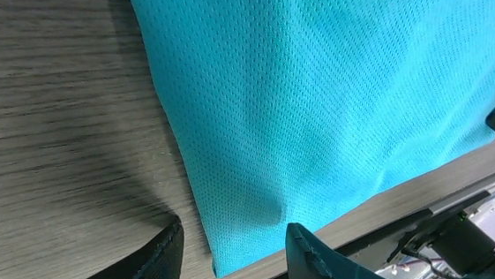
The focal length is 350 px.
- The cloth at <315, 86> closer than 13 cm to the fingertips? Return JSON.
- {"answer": true}
